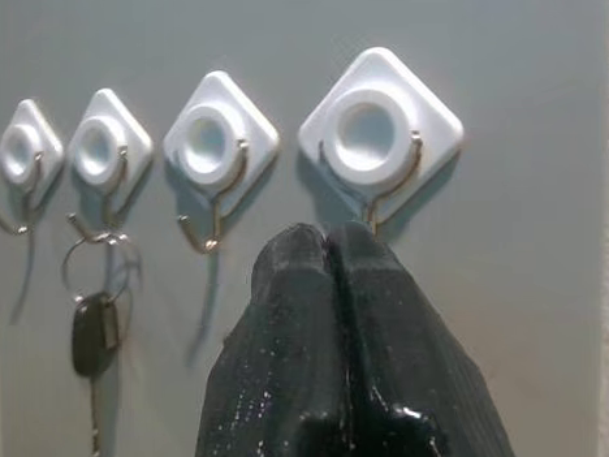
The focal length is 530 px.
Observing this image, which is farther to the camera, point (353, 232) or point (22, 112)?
point (22, 112)

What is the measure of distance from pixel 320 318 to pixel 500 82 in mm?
94

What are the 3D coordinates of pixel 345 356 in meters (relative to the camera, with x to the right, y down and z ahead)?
(0.005, 0.016, 0.067)

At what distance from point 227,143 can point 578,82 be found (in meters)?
0.104

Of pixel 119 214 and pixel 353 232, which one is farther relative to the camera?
pixel 119 214

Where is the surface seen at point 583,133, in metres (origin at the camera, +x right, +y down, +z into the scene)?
(0.067, -0.023, 0.128)

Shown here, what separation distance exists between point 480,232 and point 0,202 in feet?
0.800

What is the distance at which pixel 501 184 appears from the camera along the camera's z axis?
137 millimetres

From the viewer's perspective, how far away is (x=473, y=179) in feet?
0.462

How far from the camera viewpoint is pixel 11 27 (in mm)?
251

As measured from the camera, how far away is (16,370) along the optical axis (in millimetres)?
281

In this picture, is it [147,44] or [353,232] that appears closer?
[353,232]

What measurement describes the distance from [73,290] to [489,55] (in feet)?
0.660

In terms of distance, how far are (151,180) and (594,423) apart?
0.165m

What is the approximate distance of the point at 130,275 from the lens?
0.219m

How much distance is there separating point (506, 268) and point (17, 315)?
0.246m

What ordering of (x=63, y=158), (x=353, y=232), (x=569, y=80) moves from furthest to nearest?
(x=63, y=158), (x=569, y=80), (x=353, y=232)

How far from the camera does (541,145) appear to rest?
0.433 ft

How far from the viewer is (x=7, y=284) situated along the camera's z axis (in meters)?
0.277

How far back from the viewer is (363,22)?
5.96 inches

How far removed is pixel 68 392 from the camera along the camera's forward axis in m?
0.253

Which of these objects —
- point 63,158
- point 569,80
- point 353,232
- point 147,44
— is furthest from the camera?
point 63,158

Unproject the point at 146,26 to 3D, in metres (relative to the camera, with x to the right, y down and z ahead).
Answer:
(-0.060, -0.077, 0.198)
